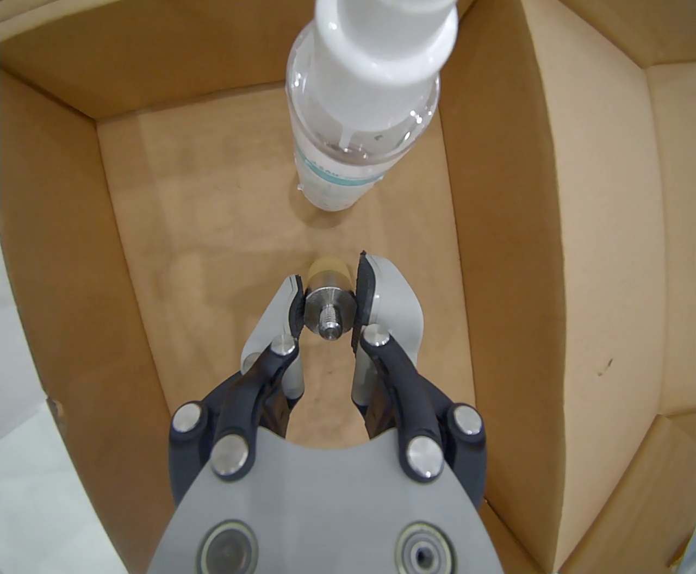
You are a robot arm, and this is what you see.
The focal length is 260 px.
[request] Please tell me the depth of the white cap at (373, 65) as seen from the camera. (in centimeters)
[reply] 4.4
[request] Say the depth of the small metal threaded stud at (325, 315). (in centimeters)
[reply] 10.6
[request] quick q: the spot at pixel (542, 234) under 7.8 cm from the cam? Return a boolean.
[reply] False
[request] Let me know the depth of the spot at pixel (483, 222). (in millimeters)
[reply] 143
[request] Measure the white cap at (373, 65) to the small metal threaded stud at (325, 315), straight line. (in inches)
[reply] 3.2
